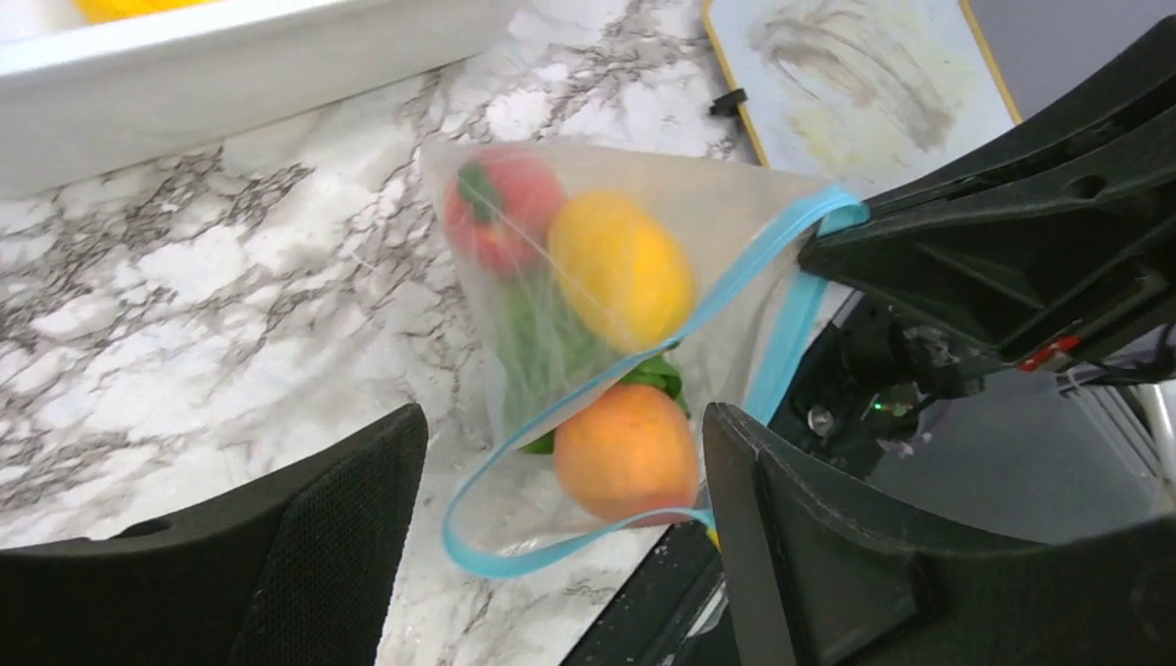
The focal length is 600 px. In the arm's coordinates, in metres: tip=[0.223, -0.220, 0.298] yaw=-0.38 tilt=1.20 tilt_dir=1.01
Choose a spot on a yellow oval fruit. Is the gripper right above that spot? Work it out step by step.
Yellow oval fruit: at (623, 264)
Spot straight below the gripper: (399, 480)
Gap right in the image ≈ 0.057 m
Gap up in the image ≈ 0.081 m
Image right, in the arm's axes = (cos(yaw), sin(yaw)) = (cos(-0.38), sin(-0.38)) = (0.929, -0.371)
Image up, in the arm's axes = (-sin(yaw), cos(yaw)) = (0.371, 0.929)
Move = gap right × image right + gap up × image up = 0.057 × (0.929, -0.371) + 0.081 × (0.371, 0.929) = (0.083, 0.054) m
New position = tip + move = (0.223, -0.220) + (0.083, 0.054) = (0.306, -0.166) m
Distance to move = √(0.083² + 0.054²) = 0.099 m
Lined up (within 0.02 m)? 0.099 ≥ 0.02, so no
